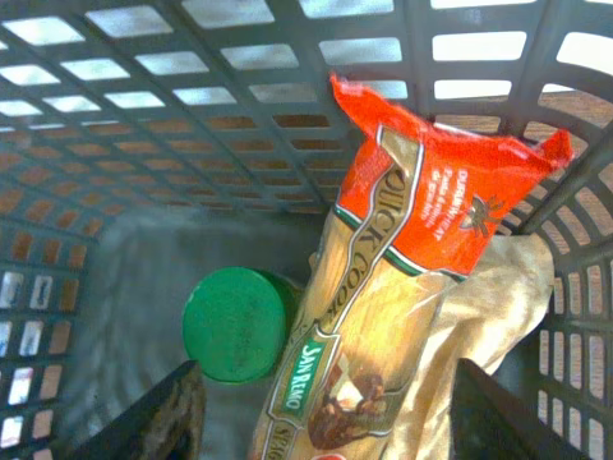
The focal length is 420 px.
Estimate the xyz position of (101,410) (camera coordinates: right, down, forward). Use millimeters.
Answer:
(-168, 149, 350)

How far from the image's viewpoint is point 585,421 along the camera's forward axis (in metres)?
0.183

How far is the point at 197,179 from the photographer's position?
0.917ft

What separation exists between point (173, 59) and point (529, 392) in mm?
266

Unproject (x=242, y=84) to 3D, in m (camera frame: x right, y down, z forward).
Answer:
(-0.024, -0.056, 0.160)

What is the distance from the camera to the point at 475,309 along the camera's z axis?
0.785ft

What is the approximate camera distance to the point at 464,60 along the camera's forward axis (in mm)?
125

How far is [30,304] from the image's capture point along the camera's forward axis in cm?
32.7

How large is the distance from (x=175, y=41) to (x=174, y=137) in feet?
0.272

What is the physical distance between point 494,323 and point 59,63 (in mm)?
249

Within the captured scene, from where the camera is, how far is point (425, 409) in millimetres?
249

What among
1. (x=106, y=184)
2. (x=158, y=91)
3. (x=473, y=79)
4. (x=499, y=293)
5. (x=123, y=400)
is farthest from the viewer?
(x=123, y=400)

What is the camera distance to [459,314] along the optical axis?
0.243m

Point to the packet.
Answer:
(431, 217)

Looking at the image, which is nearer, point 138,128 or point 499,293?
point 138,128

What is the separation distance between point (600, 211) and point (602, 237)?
0.013 m

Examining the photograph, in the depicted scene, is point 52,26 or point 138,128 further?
point 138,128

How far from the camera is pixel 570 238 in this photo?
0.645 ft
